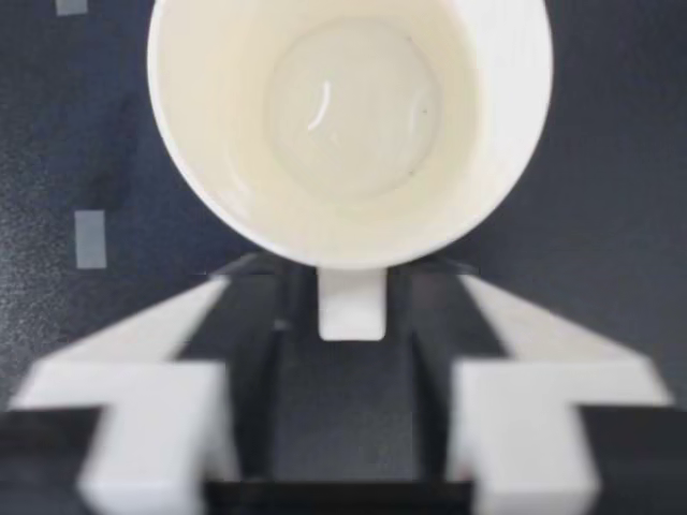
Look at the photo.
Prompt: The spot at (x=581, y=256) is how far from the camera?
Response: 21.9cm.

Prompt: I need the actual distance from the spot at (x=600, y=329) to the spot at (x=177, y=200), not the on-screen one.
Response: 14.1cm.

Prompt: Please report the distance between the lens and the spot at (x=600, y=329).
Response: 22.0cm.

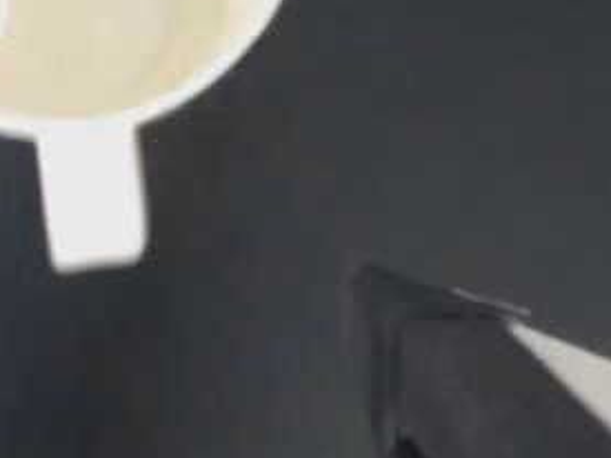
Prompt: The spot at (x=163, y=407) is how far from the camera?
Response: 29.5cm.

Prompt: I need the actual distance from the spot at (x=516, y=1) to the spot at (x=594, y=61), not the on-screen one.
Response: 2.1cm.

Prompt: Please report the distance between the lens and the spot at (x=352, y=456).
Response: 30.1cm.

